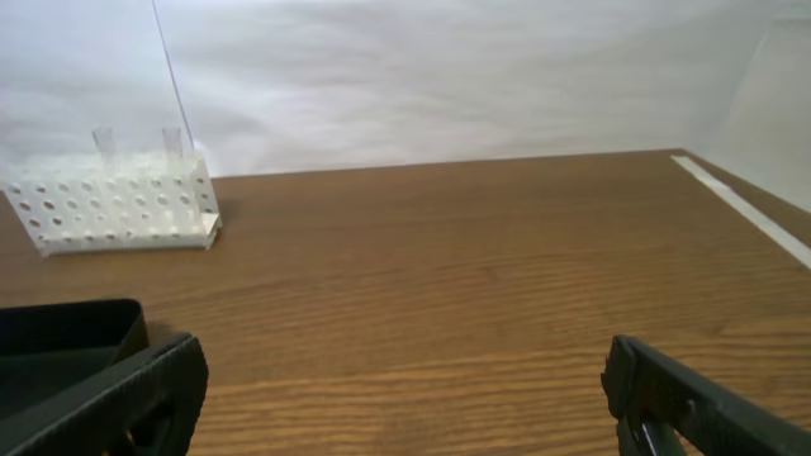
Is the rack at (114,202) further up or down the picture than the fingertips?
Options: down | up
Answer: up
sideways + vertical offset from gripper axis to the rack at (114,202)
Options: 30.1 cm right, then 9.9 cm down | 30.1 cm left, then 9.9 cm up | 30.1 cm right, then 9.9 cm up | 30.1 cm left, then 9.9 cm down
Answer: 30.1 cm left, then 9.9 cm down
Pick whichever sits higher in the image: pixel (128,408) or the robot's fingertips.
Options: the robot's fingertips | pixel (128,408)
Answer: the robot's fingertips
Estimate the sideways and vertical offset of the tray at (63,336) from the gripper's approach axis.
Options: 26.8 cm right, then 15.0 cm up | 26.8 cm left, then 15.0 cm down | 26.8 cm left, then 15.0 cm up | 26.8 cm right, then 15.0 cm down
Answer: 26.8 cm left, then 15.0 cm down
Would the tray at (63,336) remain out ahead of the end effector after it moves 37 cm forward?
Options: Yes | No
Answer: No
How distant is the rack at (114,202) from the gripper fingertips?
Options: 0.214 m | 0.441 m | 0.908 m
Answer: 0.441 m
